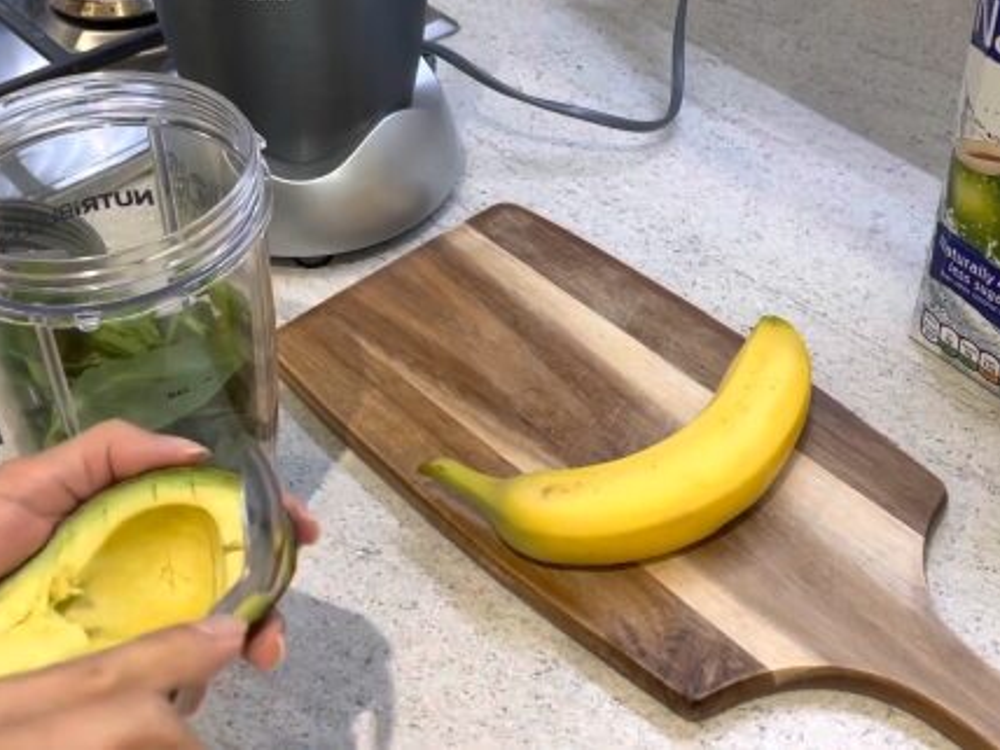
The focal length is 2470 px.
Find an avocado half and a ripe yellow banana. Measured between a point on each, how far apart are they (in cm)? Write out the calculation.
Avocado half: pixel (106, 575), depth ≈ 73.2 cm
Ripe yellow banana: pixel (660, 470), depth ≈ 81.6 cm
Offset across the image ≈ 16.9 cm
Depth offset = 81.6 − 73.2 = 8.4 cm
Straight-line distance = √(offset across the image² + depth offset²) = √(16.9² + 8.4²) = 18.9 cm
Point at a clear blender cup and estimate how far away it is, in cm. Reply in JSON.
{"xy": [117, 272], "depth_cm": 77.5}
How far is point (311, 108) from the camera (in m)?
0.91
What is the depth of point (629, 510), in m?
0.81
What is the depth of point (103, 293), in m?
0.78
